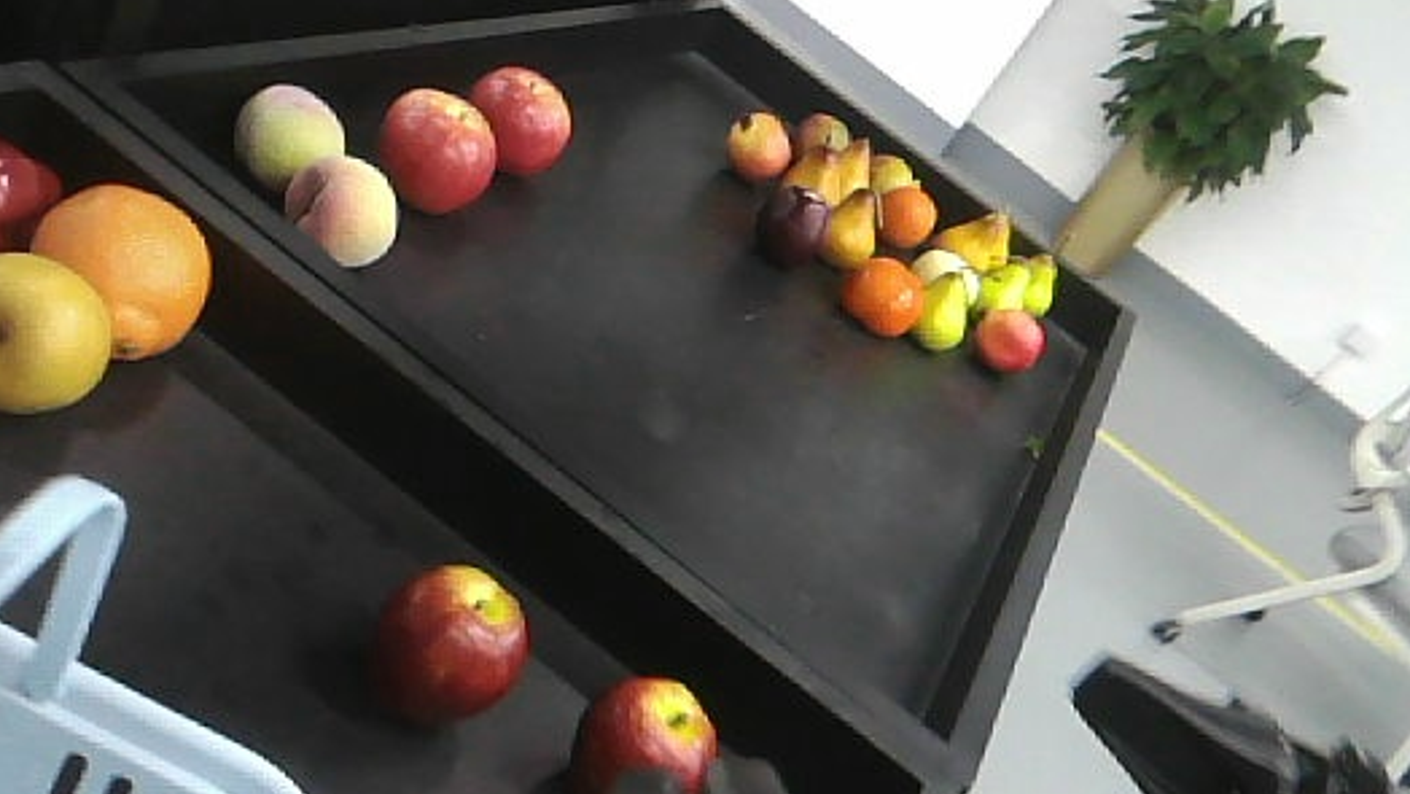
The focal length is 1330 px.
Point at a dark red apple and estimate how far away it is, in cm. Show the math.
Location: (434, 135)
Edges: (390, 104), (480, 193)
Size in the image = √((480 - 390)² + (193 - 104)²) = 127 px
Physical size ≈ 9.7 cm
Distance from the camera = focal length × physical size / size in the image = 1330 × 9.7 / 127 = 101.6 cm
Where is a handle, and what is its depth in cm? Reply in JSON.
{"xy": [68, 512], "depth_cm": 36.0}
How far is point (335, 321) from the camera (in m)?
0.794
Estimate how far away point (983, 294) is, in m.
1.616
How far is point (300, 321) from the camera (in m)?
0.799
